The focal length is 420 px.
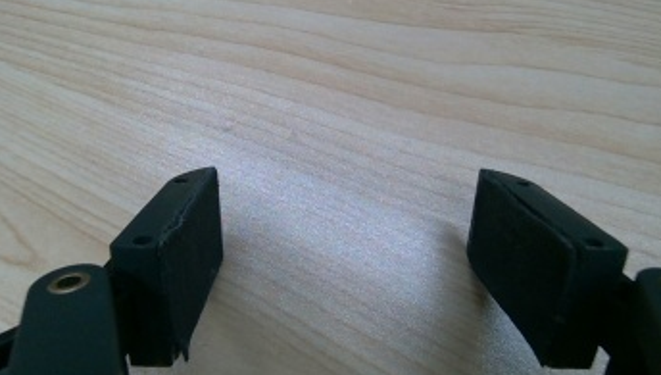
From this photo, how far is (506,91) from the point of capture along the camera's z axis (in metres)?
0.134

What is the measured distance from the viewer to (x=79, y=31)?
0.458 ft

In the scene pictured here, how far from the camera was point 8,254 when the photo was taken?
0.102m

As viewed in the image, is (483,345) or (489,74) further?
(489,74)

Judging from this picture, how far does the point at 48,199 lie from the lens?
11.0 centimetres

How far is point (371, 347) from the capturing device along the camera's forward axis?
0.096 meters

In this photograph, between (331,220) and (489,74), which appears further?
(489,74)

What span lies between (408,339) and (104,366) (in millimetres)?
68

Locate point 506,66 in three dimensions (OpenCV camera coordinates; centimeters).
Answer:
(5.8, -4.0, 13.9)

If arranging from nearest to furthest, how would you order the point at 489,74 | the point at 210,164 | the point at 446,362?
the point at 446,362 < the point at 210,164 < the point at 489,74

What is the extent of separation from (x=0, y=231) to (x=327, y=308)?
0.287ft

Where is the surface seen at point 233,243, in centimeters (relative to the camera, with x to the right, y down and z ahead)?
(-2.5, 1.4, 10.6)

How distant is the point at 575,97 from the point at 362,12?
0.248ft

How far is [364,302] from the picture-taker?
0.101 metres

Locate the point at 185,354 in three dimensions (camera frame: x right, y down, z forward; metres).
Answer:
(-0.024, 0.028, 0.069)

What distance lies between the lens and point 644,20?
0.152 metres

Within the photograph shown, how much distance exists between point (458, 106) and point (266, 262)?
0.247 ft

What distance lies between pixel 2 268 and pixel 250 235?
62 millimetres

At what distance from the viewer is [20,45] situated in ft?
0.445

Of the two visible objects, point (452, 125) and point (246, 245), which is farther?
point (452, 125)

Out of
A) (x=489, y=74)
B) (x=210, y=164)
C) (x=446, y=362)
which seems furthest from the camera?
(x=489, y=74)

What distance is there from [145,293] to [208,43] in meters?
0.101

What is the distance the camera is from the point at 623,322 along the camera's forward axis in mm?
64
